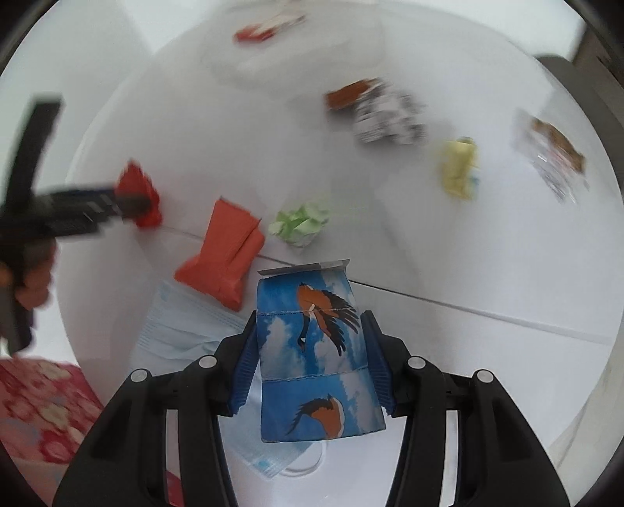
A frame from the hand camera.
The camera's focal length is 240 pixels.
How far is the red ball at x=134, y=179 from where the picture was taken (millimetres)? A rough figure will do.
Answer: 169
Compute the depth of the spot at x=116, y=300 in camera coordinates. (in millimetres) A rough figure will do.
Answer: 191
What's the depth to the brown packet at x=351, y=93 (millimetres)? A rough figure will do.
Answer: 198
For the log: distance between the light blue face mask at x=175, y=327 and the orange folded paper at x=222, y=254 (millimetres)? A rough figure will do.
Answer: 84
